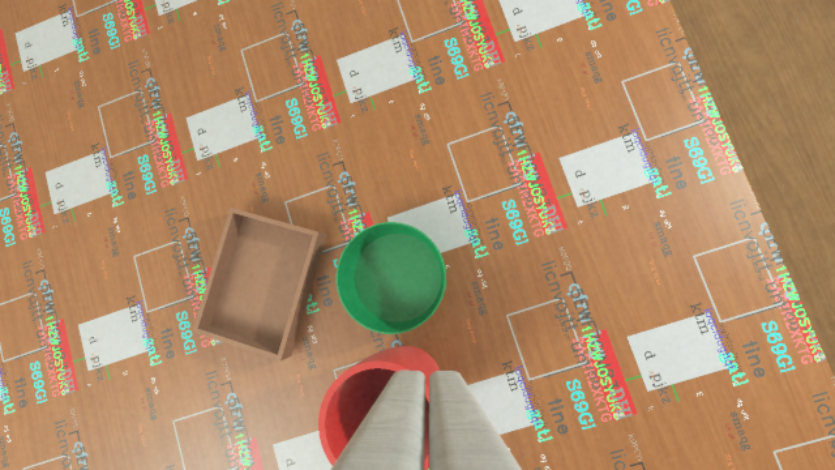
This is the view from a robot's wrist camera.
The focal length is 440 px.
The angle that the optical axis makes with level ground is 81°.
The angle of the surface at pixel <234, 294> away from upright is 90°.
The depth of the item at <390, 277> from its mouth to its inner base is 3.6 cm.
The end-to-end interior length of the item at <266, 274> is 11.5 cm.
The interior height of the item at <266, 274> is 2.0 cm.
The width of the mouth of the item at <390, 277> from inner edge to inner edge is 9.5 cm.
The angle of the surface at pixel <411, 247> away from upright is 90°.
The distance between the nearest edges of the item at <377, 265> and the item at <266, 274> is 3.1 cm.
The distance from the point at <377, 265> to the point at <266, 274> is 11.2 cm.
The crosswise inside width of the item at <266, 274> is 8.4 cm.
